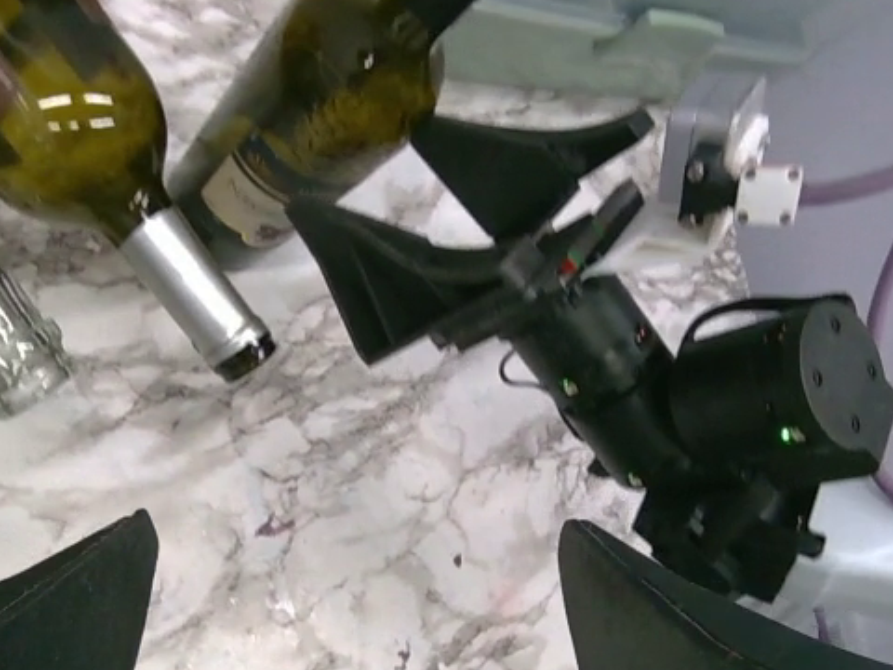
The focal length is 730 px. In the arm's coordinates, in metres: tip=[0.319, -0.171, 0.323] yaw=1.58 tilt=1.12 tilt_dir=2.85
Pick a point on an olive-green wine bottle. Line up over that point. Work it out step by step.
Olive-green wine bottle: pixel (339, 80)
Spot straight below the gripper: (88, 550)
Error right in the picture ≈ 0.046 m
Error up in the picture ≈ 0.180 m
Picture right, in the arm's axes = (cos(yaw), sin(yaw)) = (cos(1.58), sin(1.58)) = (-0.009, 1.000)
Picture up, in the arm's axes = (-sin(yaw), cos(yaw)) = (-1.000, -0.009)
Move = error right × picture right + error up × picture up = 0.046 × (-0.009, 1.000) + 0.180 × (-1.000, -0.009) = (-0.180, 0.044) m
New position = tip + move = (0.319, -0.171) + (-0.180, 0.044) = (0.139, -0.127) m
Length of the move = √((-0.180)² + 0.044²) = 0.185 m
Lined up before the move (within 0.02 m)? 0.185 ≥ 0.02, so no
